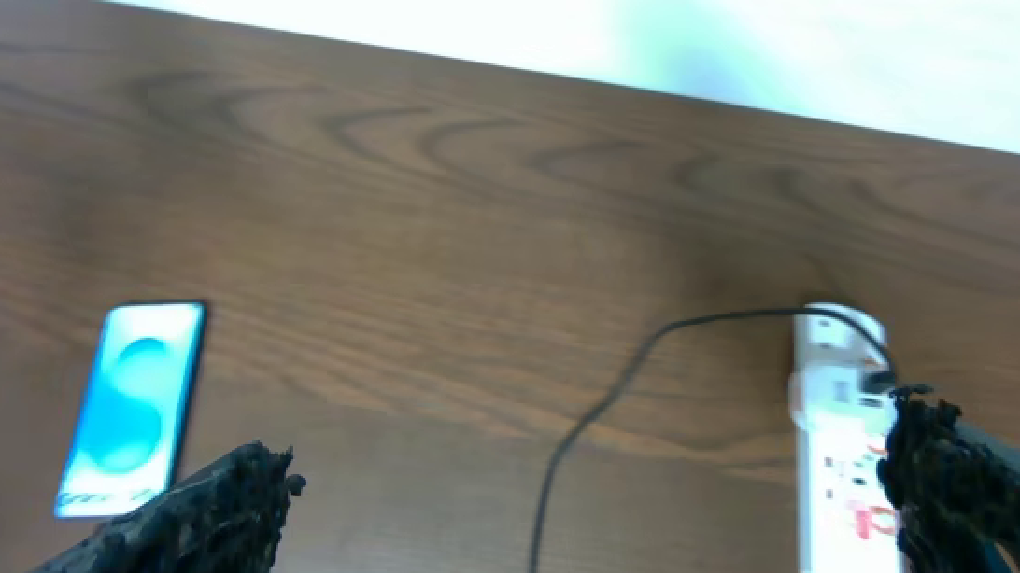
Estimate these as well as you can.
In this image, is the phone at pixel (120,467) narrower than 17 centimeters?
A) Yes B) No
A) Yes
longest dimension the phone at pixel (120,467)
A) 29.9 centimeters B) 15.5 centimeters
B) 15.5 centimeters
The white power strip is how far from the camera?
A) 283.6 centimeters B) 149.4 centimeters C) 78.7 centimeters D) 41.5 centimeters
D) 41.5 centimeters
